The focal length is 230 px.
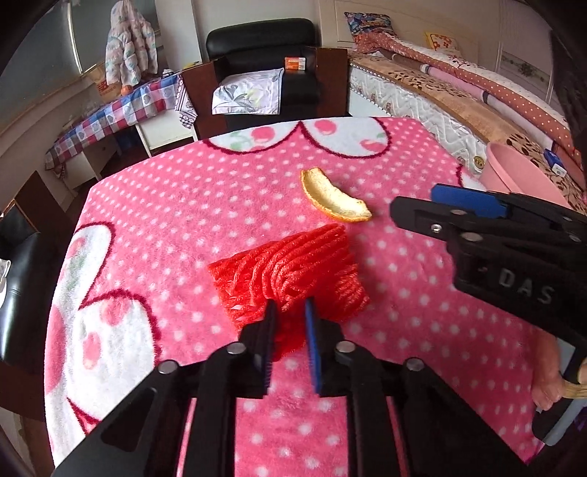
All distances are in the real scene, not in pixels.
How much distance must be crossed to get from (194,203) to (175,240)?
0.151 feet

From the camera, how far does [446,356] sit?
0.108 m

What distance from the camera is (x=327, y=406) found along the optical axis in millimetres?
100

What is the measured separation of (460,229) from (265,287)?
103 mm

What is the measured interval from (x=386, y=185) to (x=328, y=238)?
0.354ft

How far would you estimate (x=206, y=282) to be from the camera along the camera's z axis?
151 millimetres

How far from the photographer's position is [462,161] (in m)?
0.493

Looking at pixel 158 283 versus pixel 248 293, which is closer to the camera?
pixel 248 293

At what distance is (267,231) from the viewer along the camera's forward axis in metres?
0.176

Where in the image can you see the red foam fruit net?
(294, 272)

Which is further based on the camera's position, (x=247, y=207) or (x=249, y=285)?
(x=247, y=207)

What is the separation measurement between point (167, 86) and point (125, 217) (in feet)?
3.983

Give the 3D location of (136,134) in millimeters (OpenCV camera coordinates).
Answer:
(-1320, -977, 1400)

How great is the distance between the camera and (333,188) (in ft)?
0.605

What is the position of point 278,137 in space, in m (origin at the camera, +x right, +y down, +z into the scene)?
(-0.017, -0.135, 0.251)

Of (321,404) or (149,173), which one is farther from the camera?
(149,173)

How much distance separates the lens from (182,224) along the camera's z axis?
0.185 m

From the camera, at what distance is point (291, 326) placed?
0.114 m
